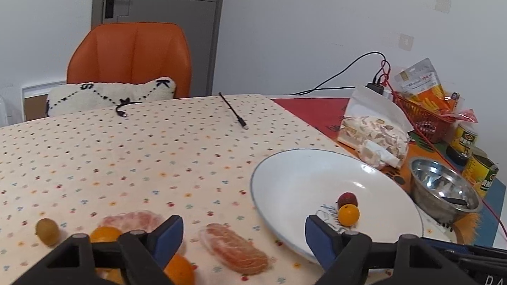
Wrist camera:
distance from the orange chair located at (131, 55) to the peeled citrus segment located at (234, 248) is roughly 91.1 centimeters
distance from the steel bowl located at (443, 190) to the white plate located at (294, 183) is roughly 28.6 centimeters
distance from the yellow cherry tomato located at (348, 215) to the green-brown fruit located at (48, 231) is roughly 31.3 centimeters
